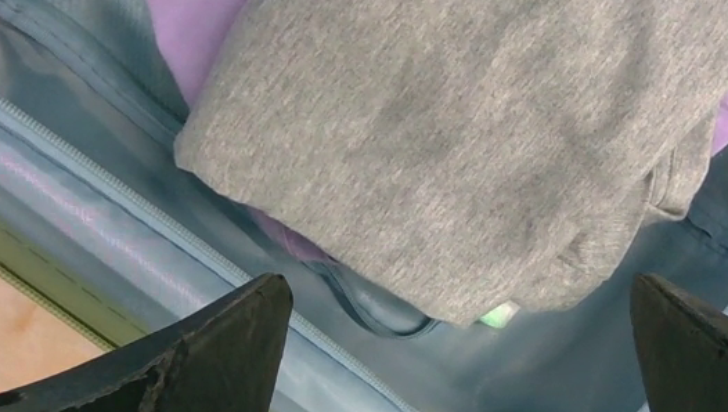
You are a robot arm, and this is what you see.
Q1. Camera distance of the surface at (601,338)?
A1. In camera coordinates, the surface at (601,338) has a depth of 0.330m.

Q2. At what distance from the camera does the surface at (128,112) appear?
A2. The camera sees the surface at (128,112) at a depth of 0.322m.

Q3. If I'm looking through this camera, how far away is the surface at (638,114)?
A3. The camera sees the surface at (638,114) at a depth of 0.252m.

